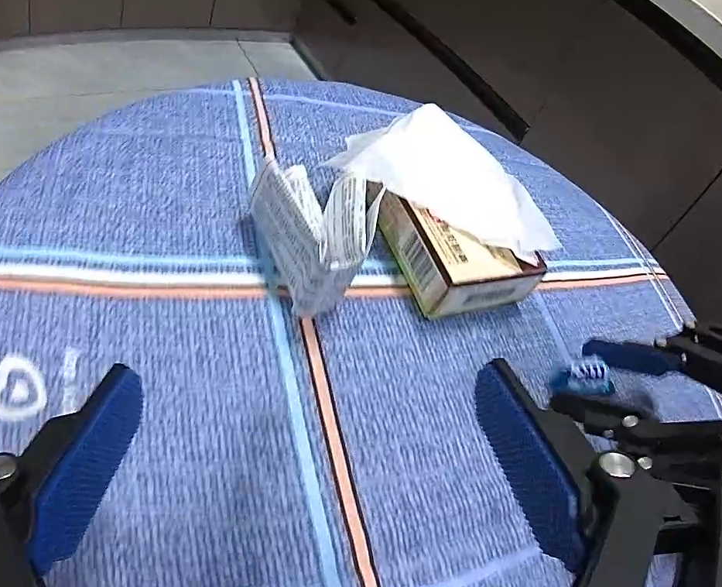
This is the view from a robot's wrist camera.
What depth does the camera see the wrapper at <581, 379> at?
24.9 cm
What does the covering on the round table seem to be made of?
Woven fabric
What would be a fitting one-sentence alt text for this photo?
A robot gripper reaches over a round table where a few small items lie on a striped cloth.
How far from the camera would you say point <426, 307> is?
24.4 cm
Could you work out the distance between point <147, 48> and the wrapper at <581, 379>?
153.7 cm
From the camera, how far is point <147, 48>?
126.4 cm
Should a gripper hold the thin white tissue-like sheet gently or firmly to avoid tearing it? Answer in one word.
Gently
